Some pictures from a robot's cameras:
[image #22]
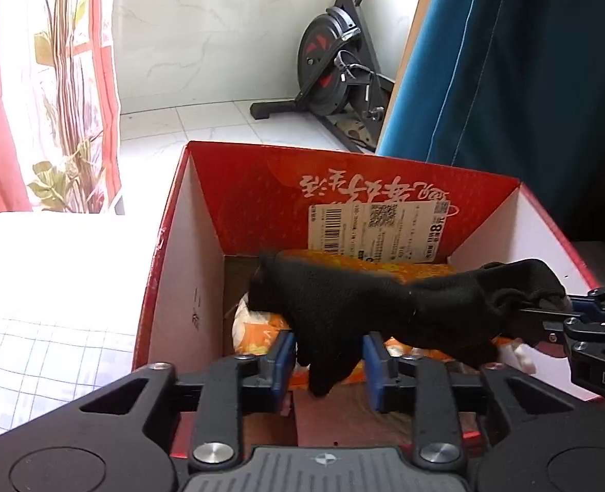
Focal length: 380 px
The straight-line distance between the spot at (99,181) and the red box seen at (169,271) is 26.6 inches.
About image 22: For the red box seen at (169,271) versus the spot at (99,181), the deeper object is the spot at (99,181).
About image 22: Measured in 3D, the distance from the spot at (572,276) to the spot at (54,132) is 29.0 inches.
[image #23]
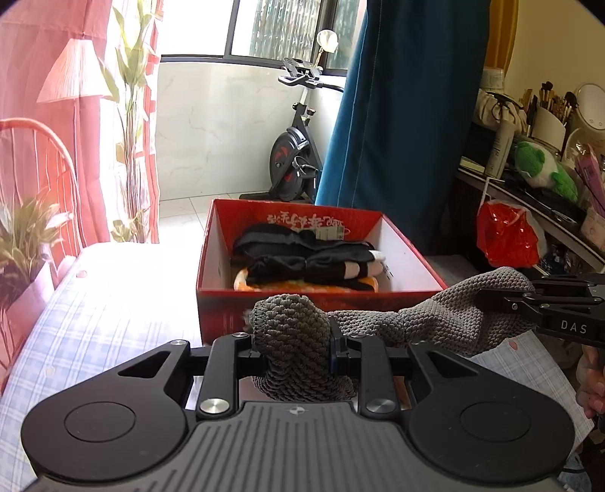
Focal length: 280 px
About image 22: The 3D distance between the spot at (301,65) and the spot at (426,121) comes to 57.4 inches.
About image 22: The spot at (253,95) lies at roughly 74.5 inches from the camera.
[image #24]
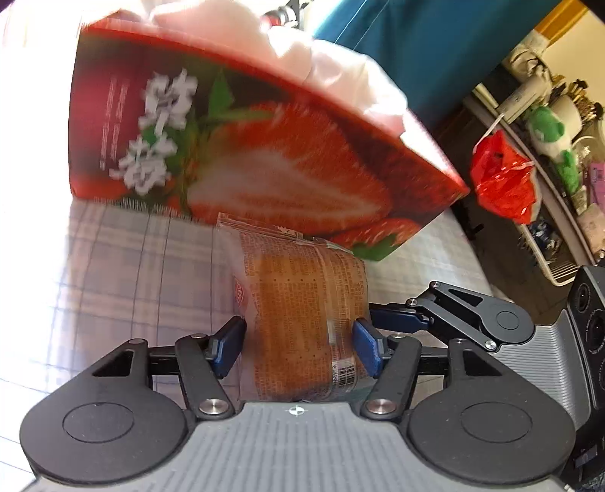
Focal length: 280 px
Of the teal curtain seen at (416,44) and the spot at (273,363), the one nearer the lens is the spot at (273,363).
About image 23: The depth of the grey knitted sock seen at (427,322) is 6.5 inches.
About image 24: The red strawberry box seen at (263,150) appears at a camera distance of 6.2 inches.
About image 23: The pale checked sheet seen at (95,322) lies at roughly 13.1 inches from the camera.
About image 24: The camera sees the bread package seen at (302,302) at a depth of 5.8 inches.
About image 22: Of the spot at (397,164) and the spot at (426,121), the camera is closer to the spot at (397,164).
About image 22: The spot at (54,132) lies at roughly 21.3 inches from the camera.
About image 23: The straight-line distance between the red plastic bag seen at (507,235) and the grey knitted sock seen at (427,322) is 17.7 inches.
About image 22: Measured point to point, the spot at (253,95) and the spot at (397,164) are 69.8 inches apart.
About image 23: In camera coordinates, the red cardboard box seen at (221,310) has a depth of 10.8 inches.
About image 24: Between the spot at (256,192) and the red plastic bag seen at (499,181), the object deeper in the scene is the red plastic bag seen at (499,181).
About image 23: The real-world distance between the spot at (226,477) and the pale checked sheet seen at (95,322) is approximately 16.4 inches.
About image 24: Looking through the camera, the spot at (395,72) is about 15.7 inches away.
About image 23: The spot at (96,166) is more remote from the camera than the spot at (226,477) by 18.1 inches.
